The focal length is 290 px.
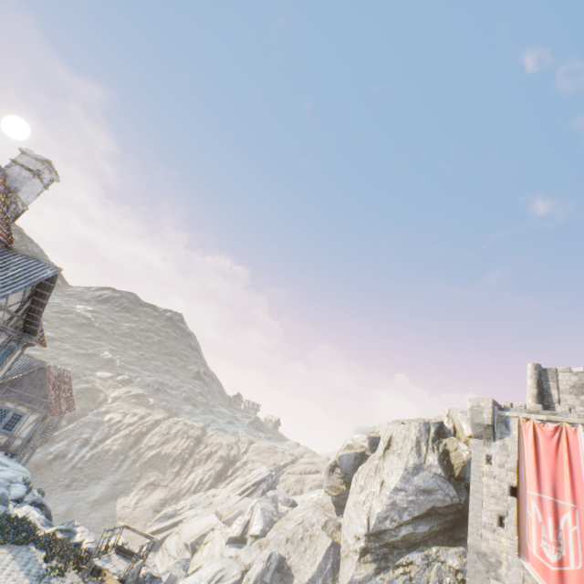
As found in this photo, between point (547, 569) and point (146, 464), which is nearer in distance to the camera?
point (547, 569)

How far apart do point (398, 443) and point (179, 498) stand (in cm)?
3443

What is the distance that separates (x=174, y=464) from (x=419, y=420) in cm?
4069

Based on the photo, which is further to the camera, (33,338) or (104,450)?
(104,450)

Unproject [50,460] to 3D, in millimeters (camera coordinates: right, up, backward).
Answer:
(-32417, -22612, -39219)

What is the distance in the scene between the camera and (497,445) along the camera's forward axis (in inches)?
804

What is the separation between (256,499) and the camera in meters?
35.0

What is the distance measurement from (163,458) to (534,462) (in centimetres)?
5140

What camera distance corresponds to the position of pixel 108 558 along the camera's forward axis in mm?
11406

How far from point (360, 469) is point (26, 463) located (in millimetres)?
30325

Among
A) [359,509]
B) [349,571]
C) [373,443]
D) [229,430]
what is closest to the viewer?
[349,571]

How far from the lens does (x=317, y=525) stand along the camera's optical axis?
29766 millimetres

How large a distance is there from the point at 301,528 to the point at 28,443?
83.7 feet

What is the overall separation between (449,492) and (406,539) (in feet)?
15.7

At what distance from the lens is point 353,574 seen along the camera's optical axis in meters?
22.3

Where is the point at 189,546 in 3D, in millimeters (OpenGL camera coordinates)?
(-11250, -27850, -32000)

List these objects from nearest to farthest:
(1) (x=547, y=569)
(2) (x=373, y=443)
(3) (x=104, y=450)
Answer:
(1) (x=547, y=569), (2) (x=373, y=443), (3) (x=104, y=450)

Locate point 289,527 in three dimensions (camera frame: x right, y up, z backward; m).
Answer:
(-0.24, -24.47, -30.30)

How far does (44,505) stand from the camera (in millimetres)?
15273

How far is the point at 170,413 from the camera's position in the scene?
66.6 meters

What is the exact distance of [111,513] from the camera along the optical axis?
3656 centimetres

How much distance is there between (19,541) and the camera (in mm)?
11641

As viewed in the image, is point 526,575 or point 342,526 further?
point 342,526
